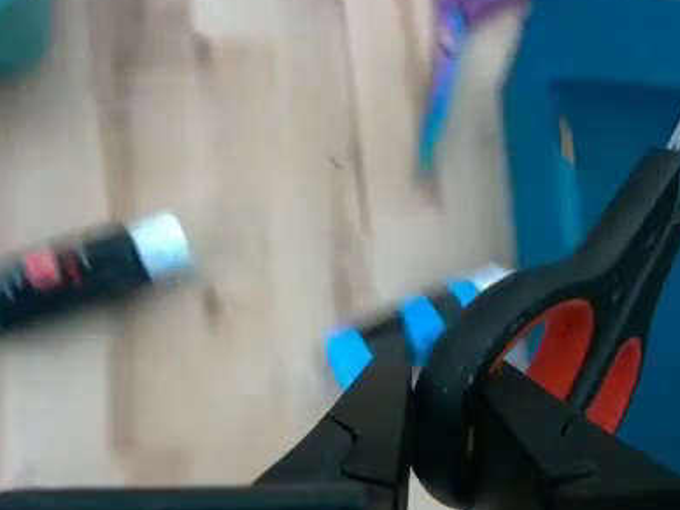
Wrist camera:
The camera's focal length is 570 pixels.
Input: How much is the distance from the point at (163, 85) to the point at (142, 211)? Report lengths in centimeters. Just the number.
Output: 7.3
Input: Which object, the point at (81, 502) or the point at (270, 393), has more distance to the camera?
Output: point at (270, 393)
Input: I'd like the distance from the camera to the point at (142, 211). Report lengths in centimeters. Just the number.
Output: 29.6
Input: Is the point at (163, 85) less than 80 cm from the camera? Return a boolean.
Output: true
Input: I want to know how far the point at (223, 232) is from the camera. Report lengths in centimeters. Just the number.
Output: 29.7
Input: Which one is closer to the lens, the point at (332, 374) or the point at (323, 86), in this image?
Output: point at (332, 374)
